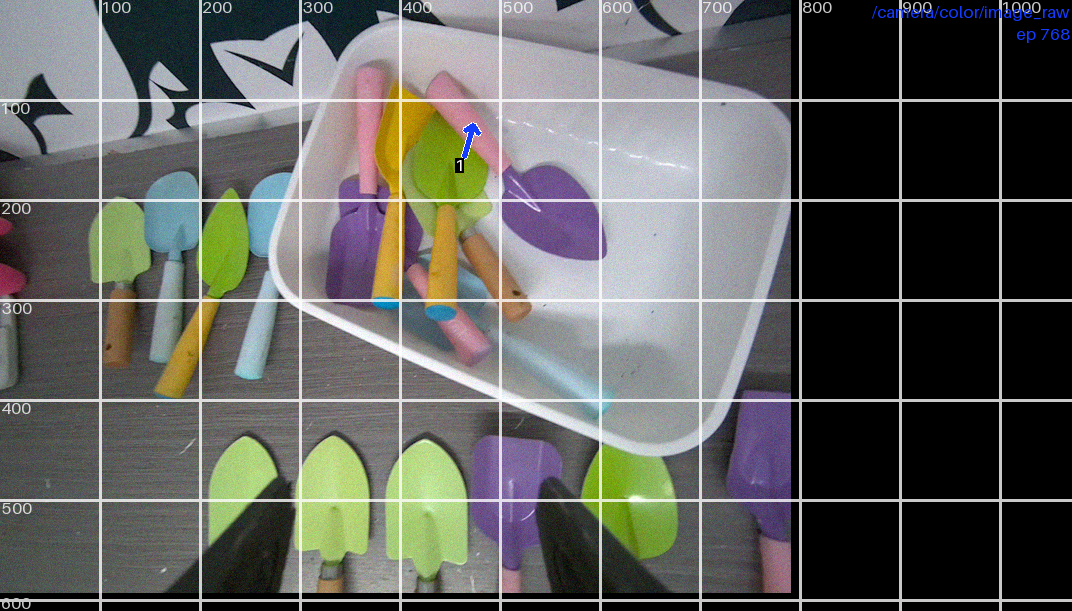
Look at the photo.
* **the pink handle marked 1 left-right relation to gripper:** right
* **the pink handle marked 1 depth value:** 0.30 m
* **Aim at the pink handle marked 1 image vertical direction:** up
